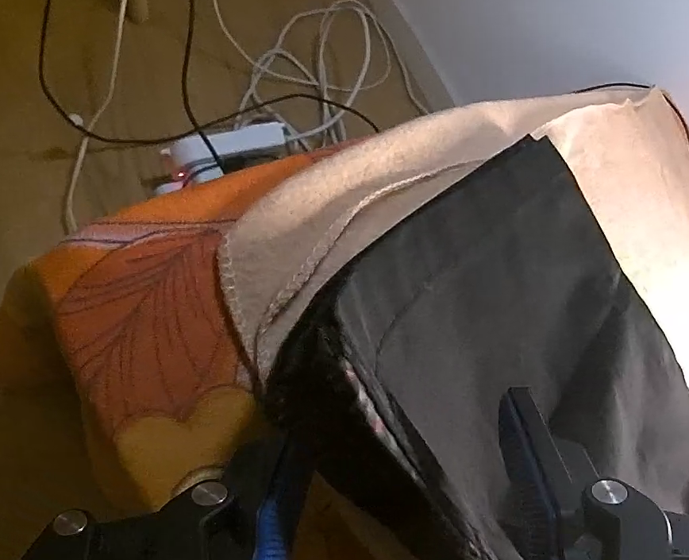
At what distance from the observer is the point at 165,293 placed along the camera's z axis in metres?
0.122

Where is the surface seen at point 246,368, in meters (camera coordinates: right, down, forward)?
(-0.026, 0.023, 0.124)

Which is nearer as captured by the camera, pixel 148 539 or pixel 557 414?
pixel 148 539

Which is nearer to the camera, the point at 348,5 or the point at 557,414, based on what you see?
the point at 557,414

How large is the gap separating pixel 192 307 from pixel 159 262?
1.5 cm

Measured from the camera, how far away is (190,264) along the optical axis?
0.419ft

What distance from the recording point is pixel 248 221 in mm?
136

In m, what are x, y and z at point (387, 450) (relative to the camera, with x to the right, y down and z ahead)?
(0.009, 0.038, 0.104)

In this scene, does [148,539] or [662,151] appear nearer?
[148,539]

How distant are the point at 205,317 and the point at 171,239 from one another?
2.3 centimetres

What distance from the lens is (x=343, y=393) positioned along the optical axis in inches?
4.16

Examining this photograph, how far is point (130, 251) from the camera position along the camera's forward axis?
12.1 cm

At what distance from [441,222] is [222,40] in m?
0.534

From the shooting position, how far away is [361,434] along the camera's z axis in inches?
4.17

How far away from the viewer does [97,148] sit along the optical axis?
0.456m

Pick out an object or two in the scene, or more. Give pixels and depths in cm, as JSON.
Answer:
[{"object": "beige blanket", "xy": [629, 175], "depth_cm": 27.8}]

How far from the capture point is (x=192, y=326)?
0.123m

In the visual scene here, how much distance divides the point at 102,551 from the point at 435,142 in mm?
173
